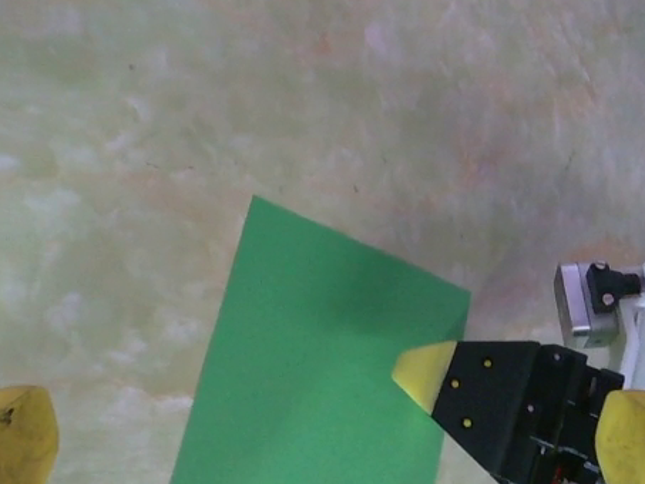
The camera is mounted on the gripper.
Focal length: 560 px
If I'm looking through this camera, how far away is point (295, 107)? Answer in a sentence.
Point (295, 107) has a depth from the camera of 0.278 m.

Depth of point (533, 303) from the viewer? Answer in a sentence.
In this image, the depth of point (533, 303) is roughly 0.454 m.

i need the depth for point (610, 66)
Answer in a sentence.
The camera sees point (610, 66) at a depth of 0.548 m.

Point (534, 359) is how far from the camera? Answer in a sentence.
Point (534, 359) is at a depth of 0.250 m.

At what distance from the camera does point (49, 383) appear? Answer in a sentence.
The camera is separated from point (49, 383) by 0.207 m.

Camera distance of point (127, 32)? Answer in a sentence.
Measured from the camera, point (127, 32) is 0.218 m away.

